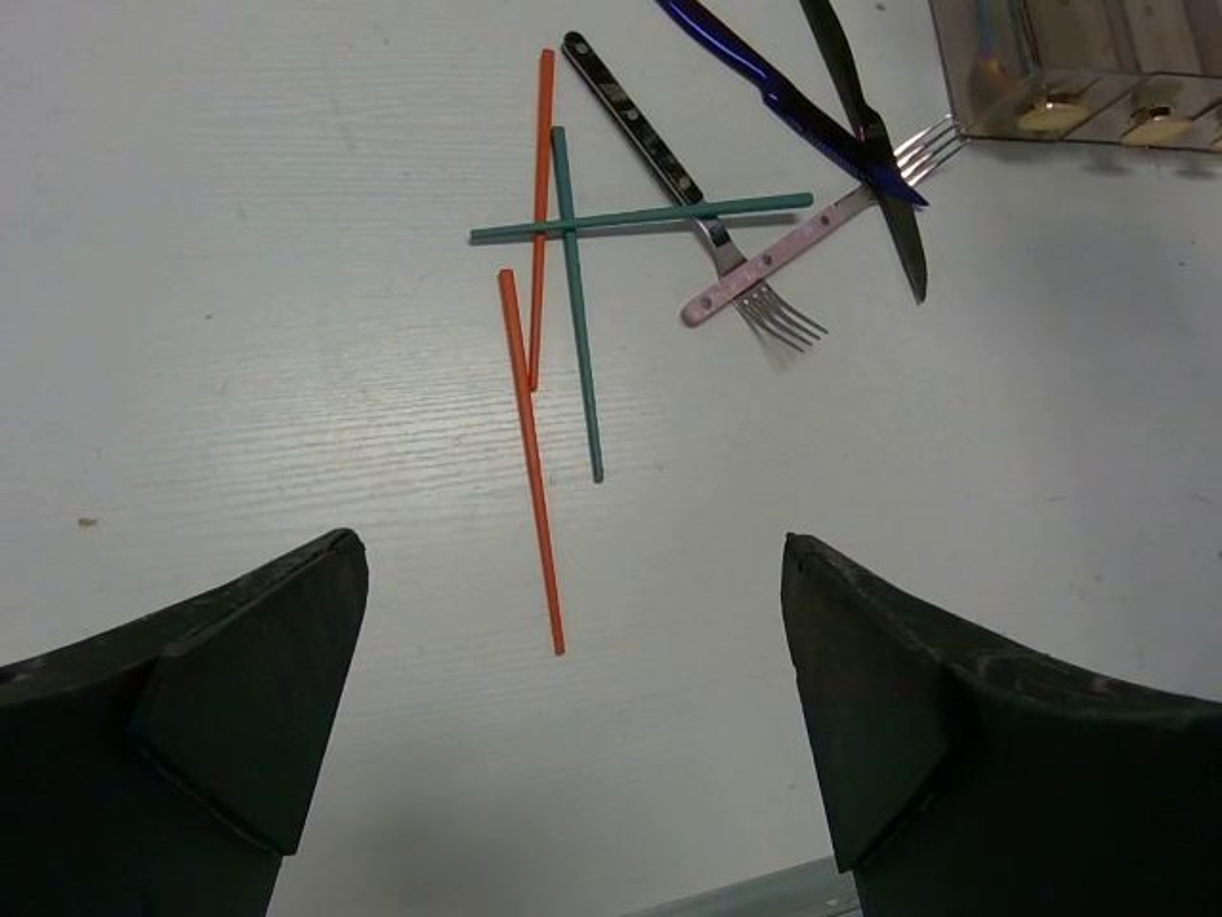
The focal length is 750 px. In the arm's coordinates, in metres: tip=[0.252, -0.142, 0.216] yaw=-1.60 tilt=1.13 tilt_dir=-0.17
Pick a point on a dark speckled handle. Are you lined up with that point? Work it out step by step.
Dark speckled handle: at (579, 52)
Spot straight below the gripper: (457, 598)
Error right in the picture ≈ 0.049 m
Error up in the picture ≈ 0.288 m
Picture right, in the arm's axes = (cos(yaw), sin(yaw)) = (cos(-1.60), sin(-1.60)) = (-0.029, -1.000)
Picture up, in the arm's axes = (-sin(yaw), cos(yaw)) = (1.000, -0.029)
Move = error right × picture right + error up × picture up = 0.049 × (-0.029, -1.000) + 0.288 × (1.000, -0.029) = (0.287, -0.057) m
New position = tip + move = (0.252, -0.142) + (0.287, -0.057) = (0.539, -0.199) m
Length of the move = √(0.287² + (-0.057)²) = 0.293 m
Lined up (within 0.02 m)? 0.293 ≥ 0.02, so no
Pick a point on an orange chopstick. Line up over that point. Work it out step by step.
Orange chopstick: at (506, 276)
Spot straight below the gripper: (457, 598)
Error right in the picture ≈ 0.015 m
Error up in the picture ≈ 0.156 m
Picture right, in the arm's axes = (cos(yaw), sin(yaw)) = (cos(-1.60), sin(-1.60)) = (-0.029, -1.000)
Picture up, in the arm's axes = (-sin(yaw), cos(yaw)) = (1.000, -0.029)
Move = error right × picture right + error up × picture up = 0.015 × (-0.029, -1.000) + 0.156 × (1.000, -0.029) = (0.156, -0.020) m
New position = tip + move = (0.252, -0.142) + (0.156, -0.020) = (0.408, -0.162) m
Length of the move = √(0.156² + (-0.020)²) = 0.157 m
Lined up to begin with (within 0.02 m)? 0.157 ≥ 0.02, so no
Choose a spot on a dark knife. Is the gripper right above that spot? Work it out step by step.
Dark knife: at (871, 132)
Spot straight below the gripper: (457, 598)
Error right in the picture ≈ 0.228 m
Error up in the picture ≈ 0.276 m
Picture right, in the arm's axes = (cos(yaw), sin(yaw)) = (cos(-1.60), sin(-1.60)) = (-0.029, -1.000)
Picture up, in the arm's axes = (-sin(yaw), cos(yaw)) = (1.000, -0.029)
Move = error right × picture right + error up × picture up = 0.228 × (-0.029, -1.000) + 0.276 × (1.000, -0.029) = (0.269, -0.236) m
New position = tip + move = (0.252, -0.142) + (0.269, -0.236) = (0.521, -0.378) m
Length of the move = √(0.269² + (-0.236)²) = 0.358 m
Lined up (within 0.02 m)? 0.358 ≥ 0.02, so no
